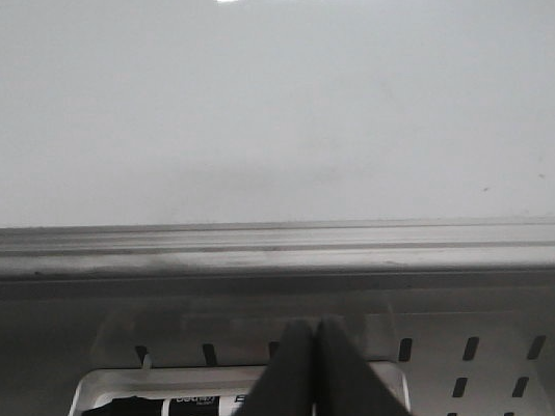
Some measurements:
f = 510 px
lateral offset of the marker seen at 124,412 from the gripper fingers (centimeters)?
Estimate: 11 cm to the left.
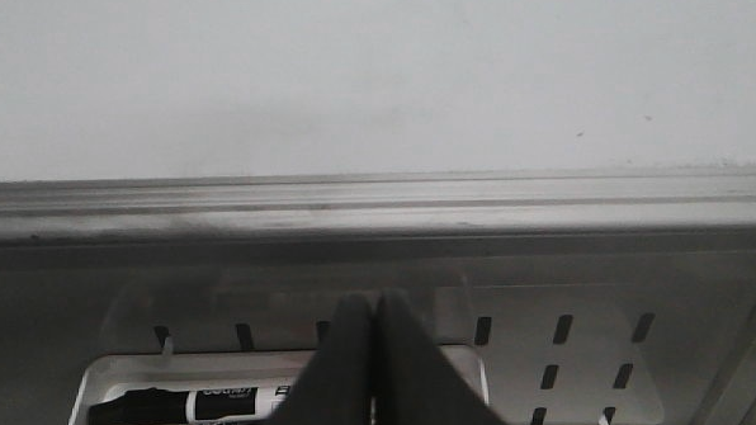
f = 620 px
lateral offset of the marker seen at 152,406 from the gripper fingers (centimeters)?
Estimate: 11 cm to the left.
